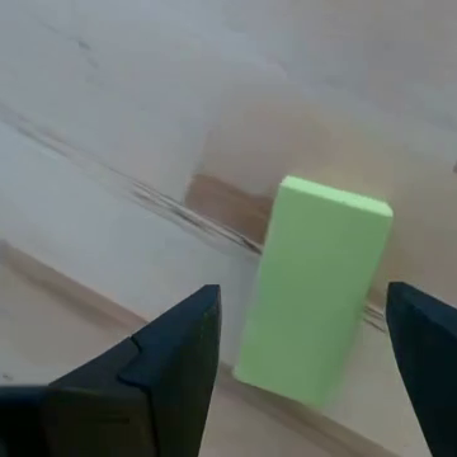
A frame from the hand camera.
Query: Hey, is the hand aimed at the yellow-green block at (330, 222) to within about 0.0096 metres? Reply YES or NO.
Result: NO.
